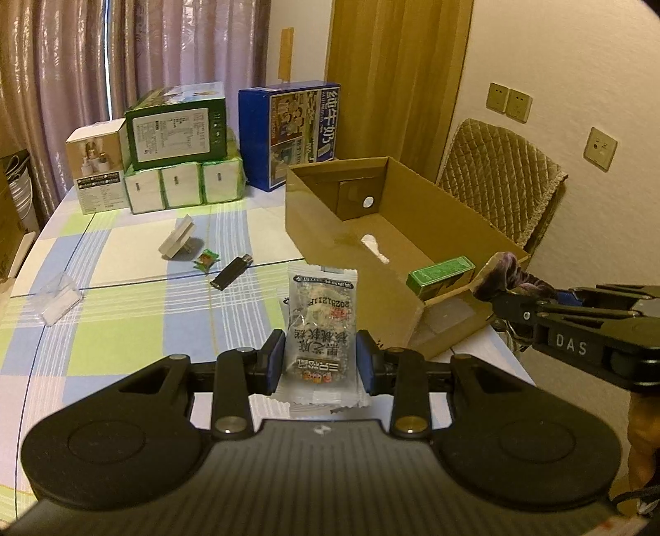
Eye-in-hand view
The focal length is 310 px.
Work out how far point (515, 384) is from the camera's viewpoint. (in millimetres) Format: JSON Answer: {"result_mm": 70}
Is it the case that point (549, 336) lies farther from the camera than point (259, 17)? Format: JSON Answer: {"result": false}
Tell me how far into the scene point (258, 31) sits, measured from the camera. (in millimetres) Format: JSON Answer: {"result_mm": 1174}
